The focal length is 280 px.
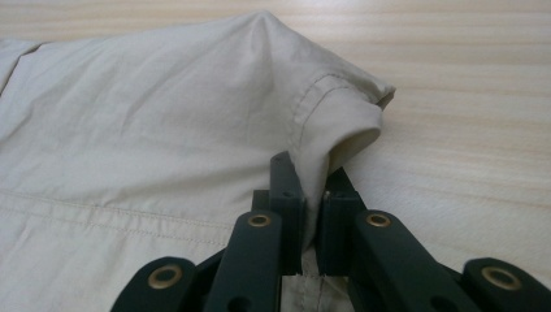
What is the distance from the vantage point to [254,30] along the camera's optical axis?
13.7cm

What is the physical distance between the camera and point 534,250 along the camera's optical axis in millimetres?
95

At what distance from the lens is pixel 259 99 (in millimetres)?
114

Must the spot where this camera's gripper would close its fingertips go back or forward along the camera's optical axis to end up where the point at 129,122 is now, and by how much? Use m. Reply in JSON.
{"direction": "forward", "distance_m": 0.022}

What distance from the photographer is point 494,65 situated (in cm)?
12.2

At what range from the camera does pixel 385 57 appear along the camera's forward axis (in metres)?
0.134

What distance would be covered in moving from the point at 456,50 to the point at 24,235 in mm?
208

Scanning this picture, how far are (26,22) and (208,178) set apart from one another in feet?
0.684

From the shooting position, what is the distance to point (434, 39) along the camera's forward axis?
13.2cm

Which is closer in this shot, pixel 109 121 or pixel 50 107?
pixel 109 121

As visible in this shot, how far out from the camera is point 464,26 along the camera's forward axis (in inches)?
5.17

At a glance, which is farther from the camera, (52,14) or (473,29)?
(52,14)

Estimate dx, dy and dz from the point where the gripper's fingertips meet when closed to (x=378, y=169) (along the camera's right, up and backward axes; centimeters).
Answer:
(3.3, 0.1, -0.3)

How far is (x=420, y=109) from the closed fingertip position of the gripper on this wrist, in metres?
0.060

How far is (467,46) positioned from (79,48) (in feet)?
0.693

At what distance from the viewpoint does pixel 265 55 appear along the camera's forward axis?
0.414 ft

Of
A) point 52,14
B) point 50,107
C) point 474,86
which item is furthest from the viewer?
point 52,14

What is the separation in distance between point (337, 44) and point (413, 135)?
60mm

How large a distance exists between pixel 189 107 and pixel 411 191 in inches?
3.88

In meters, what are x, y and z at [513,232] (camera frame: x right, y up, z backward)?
(0.084, -0.026, -0.098)

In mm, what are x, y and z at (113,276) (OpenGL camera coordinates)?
(-56, -41, -96)

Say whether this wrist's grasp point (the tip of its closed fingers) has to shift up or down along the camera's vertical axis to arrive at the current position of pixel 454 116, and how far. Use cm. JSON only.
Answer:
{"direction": "up", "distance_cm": 2.3}

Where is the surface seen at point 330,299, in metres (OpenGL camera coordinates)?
(0.016, -0.042, -0.081)

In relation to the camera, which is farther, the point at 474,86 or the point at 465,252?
the point at 474,86

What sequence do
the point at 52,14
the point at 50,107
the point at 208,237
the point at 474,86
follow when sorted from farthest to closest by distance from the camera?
the point at 52,14
the point at 50,107
the point at 474,86
the point at 208,237

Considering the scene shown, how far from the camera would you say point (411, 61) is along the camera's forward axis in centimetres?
13.0

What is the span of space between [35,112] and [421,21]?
0.214 meters
